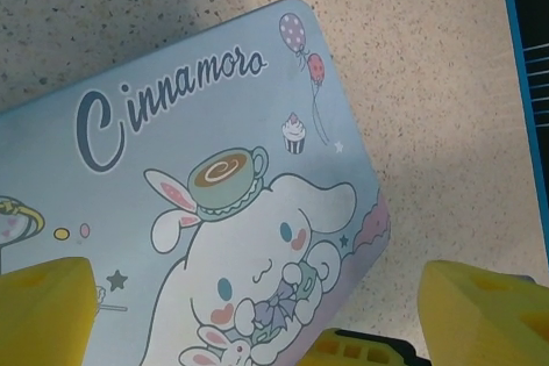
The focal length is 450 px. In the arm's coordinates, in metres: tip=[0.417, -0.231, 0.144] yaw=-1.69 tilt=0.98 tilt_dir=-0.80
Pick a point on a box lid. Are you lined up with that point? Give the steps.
Box lid: at (145, 176)
Spot straight below the gripper: (132, 263)
Gap right in the picture ≈ 0.002 m
Gap up in the picture ≈ 0.026 m
Picture right, in the arm's axes = (cos(yaw), sin(yaw)) = (cos(-1.69), sin(-1.69)) = (-0.119, -0.993)
Picture up, in the arm's axes = (-sin(yaw), cos(yaw)) = (0.993, -0.119)
Move = gap right × picture right + gap up × picture up = 0.002 × (-0.119, -0.993) + 0.026 × (0.993, -0.119) = (0.026, -0.005) m
Target = tip + move = (0.417, -0.231) + (0.026, -0.005) = (0.443, -0.236) m
Distance to move = √(0.026² + (-0.005)²) = 0.026 m
Lined up (within 0.02 m)? 0.026 ≥ 0.02, so no
